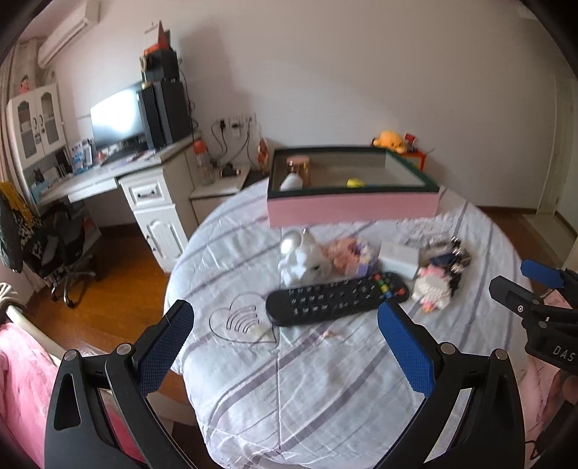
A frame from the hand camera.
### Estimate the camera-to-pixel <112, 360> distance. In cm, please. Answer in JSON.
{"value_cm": 5.2}

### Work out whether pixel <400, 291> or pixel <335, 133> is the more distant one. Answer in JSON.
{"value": "pixel <335, 133>"}

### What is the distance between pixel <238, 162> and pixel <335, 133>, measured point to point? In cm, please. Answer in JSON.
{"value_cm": 64.4}

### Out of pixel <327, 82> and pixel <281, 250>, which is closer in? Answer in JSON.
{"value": "pixel <281, 250>"}

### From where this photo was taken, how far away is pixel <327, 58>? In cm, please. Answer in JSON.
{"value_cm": 96.6}

